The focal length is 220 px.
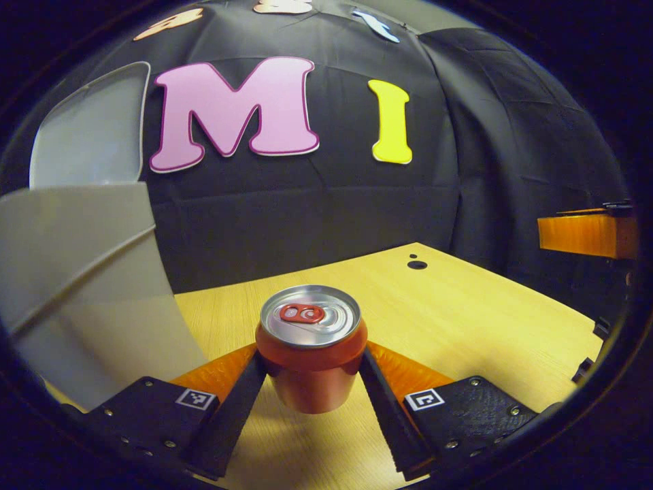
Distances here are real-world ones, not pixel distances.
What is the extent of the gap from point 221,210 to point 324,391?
1.429ft

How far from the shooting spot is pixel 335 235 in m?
0.57

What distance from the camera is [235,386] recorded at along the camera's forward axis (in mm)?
77

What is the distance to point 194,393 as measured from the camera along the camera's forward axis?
0.06 meters

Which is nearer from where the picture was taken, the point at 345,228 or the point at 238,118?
the point at 238,118

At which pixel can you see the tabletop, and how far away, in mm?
(454, 320), 338 mm

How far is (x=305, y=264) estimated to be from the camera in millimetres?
573

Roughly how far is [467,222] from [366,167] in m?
0.53

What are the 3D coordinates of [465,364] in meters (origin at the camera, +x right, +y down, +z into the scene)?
(0.217, 0.201, 0.234)

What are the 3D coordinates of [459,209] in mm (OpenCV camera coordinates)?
(527, -165, 740)

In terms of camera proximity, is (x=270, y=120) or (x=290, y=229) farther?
(x=290, y=229)

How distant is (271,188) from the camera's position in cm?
45.2

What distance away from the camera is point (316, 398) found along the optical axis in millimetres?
106

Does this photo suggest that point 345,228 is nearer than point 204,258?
No

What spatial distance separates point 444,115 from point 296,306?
80.7cm

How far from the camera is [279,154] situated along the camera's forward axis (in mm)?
425

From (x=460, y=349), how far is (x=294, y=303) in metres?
0.32

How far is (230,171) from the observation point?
0.40 metres
